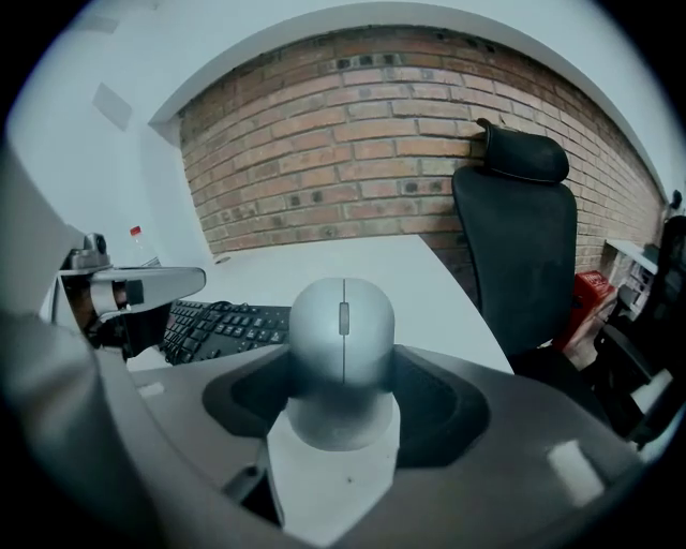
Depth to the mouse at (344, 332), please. about 78 mm
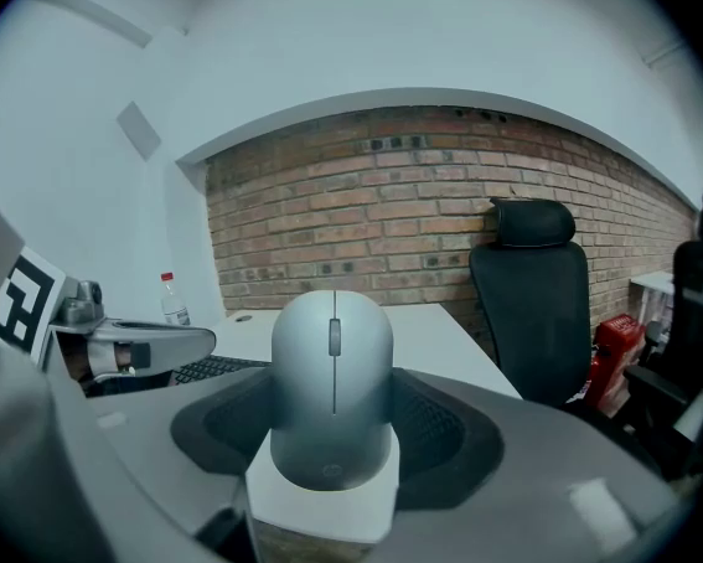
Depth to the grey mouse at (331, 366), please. about 77 mm
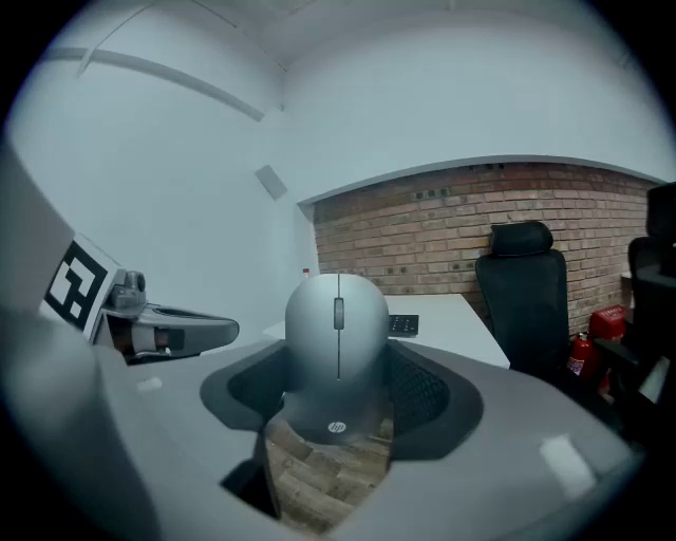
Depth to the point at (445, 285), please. about 780 mm
